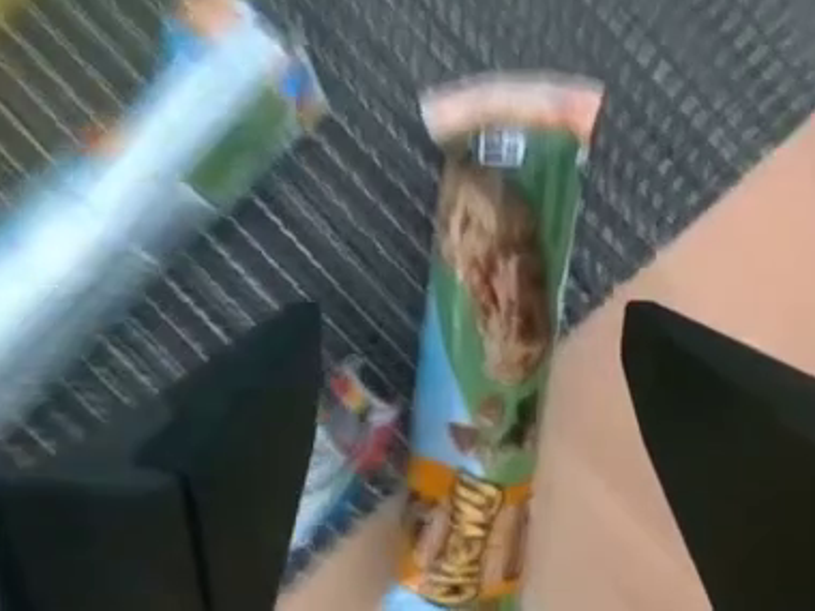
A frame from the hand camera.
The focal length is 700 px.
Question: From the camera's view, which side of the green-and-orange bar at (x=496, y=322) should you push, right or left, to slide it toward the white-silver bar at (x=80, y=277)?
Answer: Right.

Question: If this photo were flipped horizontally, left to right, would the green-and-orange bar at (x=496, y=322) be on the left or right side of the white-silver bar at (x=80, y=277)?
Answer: Left.

